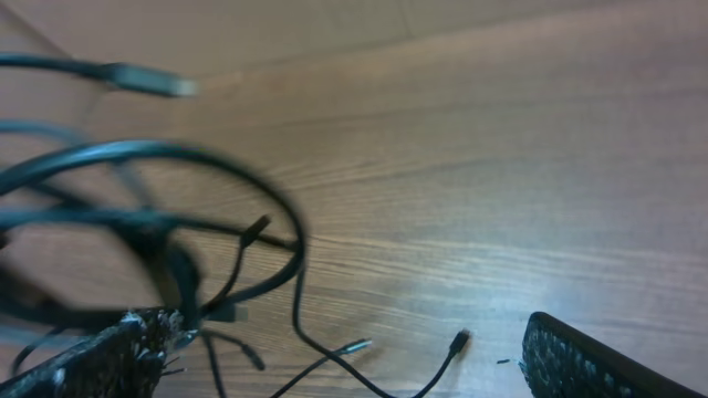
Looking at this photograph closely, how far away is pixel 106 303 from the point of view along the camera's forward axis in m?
0.633

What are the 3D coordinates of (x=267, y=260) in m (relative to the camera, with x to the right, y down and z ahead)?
(-0.125, 0.095, 0.537)

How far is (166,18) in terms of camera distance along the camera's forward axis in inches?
28.39

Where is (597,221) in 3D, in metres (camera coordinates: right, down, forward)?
(0.272, 0.027, 0.391)

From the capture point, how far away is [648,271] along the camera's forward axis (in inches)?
13.96

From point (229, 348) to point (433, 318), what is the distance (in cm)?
28.5

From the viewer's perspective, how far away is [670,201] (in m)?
0.373

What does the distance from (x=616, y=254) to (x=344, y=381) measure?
32.8cm

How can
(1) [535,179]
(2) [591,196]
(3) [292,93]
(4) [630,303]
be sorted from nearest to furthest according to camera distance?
(4) [630,303] → (2) [591,196] → (1) [535,179] → (3) [292,93]

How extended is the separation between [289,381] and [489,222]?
1.035 feet

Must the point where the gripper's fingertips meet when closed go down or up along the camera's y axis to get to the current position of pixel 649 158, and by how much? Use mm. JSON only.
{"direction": "up", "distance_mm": 78}

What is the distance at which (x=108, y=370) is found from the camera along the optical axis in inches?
2.72

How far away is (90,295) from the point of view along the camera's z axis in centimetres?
65.8

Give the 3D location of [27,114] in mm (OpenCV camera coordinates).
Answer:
(-779, -199, 856)

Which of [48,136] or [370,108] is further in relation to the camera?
[48,136]

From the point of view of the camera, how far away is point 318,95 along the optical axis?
65.6cm

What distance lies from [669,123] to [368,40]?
46.7cm

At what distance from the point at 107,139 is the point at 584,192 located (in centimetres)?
99.9

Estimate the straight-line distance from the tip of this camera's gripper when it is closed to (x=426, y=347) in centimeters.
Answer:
34.5

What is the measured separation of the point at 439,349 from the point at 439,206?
17.5 centimetres

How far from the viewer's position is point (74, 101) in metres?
0.945

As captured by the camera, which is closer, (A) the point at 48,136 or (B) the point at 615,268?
(B) the point at 615,268

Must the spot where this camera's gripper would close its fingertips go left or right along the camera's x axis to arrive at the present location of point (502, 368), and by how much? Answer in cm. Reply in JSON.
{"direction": "right", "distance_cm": 15.6}

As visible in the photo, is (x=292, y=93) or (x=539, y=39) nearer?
(x=539, y=39)

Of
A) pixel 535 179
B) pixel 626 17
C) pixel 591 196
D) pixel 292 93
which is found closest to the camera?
pixel 591 196

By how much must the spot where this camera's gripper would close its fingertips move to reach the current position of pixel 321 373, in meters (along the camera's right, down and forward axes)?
(-0.035, 0.178, 0.338)

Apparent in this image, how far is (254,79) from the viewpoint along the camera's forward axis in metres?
0.755
